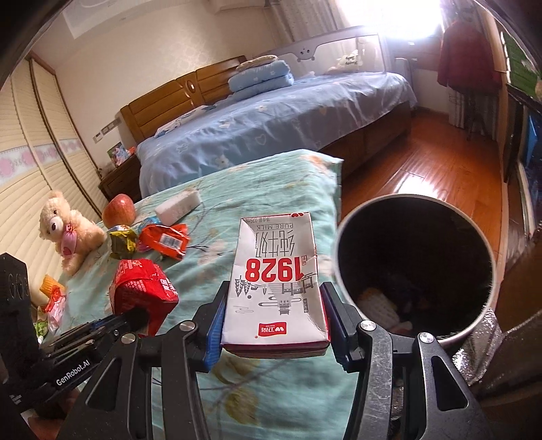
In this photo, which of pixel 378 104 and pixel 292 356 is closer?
pixel 292 356

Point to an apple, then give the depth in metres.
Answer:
(118, 208), 0.361 metres

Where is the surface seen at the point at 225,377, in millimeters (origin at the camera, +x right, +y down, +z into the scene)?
(-40, 115, 133)

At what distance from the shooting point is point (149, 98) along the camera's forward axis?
1.685m

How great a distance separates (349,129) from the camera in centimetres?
81.3

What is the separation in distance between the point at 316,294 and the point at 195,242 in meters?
0.223

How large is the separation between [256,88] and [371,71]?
978 mm

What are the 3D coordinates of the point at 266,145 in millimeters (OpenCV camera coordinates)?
(-30, -275, 618)

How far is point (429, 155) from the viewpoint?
1.044 meters

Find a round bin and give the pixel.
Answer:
(485, 303)

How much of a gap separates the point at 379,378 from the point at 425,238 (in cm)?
27.9

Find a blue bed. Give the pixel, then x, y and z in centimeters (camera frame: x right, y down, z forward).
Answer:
(271, 125), at (-1.4, -34.8, 61.3)

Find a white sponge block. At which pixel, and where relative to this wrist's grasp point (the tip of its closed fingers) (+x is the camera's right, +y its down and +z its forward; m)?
(178,206), offset (-0.160, -0.079, 0.185)

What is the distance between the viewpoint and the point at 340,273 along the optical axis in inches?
7.70

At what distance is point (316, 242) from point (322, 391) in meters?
0.137

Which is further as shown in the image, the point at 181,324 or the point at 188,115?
the point at 188,115

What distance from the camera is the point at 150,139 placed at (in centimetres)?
168.0

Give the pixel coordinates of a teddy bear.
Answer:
(66, 230)

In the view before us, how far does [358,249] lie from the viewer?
245 mm

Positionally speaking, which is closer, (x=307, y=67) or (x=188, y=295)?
(x=188, y=295)

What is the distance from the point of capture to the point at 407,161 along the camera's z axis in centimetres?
105.3

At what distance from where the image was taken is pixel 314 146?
2.404ft
